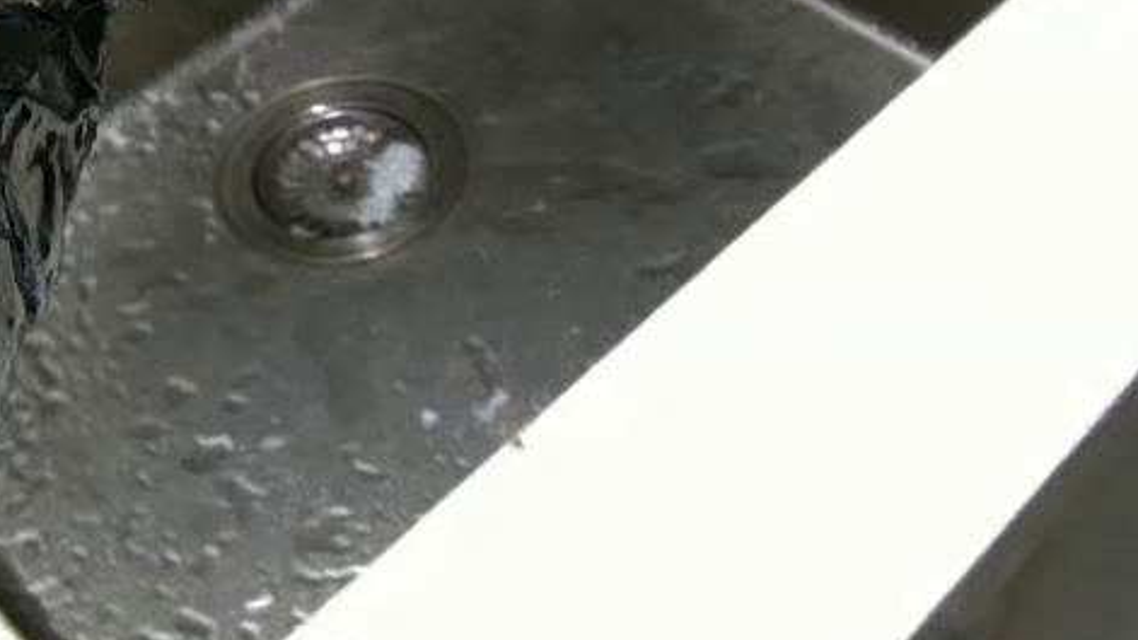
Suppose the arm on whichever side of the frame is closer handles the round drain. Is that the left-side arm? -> yes
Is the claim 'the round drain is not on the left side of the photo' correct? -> no
